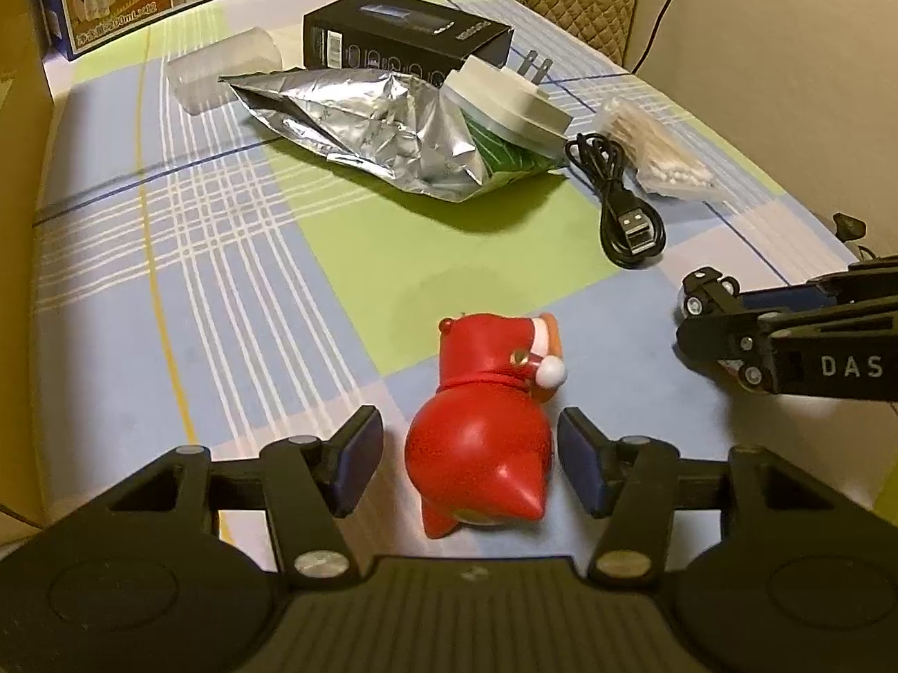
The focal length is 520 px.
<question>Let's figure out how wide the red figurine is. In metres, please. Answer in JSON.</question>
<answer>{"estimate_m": 0.038}</answer>
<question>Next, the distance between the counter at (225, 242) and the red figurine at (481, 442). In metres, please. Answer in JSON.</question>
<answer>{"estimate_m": 0.168}</answer>
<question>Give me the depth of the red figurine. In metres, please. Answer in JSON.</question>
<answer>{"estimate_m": 0.127}</answer>
